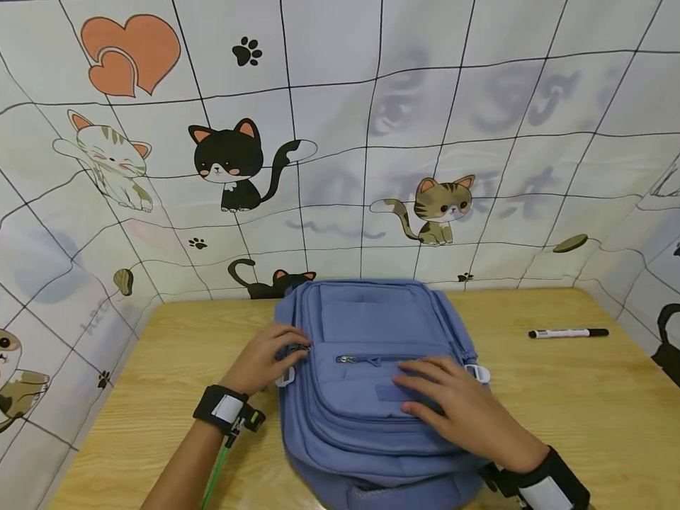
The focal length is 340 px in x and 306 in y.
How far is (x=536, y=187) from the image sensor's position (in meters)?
0.632

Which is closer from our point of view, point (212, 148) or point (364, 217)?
point (212, 148)

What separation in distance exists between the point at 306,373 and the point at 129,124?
0.481m

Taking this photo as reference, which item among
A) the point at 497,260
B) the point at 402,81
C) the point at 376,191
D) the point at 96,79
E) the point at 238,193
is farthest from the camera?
the point at 497,260

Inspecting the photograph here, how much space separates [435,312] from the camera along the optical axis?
2.174 feet

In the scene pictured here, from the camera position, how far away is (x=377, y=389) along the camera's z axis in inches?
19.35

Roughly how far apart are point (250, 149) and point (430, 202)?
1.101ft

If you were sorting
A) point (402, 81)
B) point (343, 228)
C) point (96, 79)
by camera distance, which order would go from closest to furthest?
1. point (96, 79)
2. point (402, 81)
3. point (343, 228)

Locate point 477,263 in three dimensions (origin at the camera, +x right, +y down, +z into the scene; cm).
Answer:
(29.5, 2.2, 75.9)

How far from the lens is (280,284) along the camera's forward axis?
30.16 inches

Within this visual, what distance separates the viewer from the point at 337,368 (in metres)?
0.519

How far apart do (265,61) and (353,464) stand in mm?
574

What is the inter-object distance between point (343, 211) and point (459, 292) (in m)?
0.369

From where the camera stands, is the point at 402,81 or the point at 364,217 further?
the point at 364,217

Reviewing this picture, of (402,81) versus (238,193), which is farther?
(238,193)

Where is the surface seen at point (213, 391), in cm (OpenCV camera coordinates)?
(-18.3, 22.1, 47.2)

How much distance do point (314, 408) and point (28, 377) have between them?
394 mm

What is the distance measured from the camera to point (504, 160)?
0.590 m

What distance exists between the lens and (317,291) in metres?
0.663

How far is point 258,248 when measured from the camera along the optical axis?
68.7cm

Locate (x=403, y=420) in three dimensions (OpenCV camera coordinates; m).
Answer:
(0.083, 0.245, 0.456)

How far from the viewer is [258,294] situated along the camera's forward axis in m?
0.785

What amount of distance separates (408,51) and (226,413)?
0.579 m
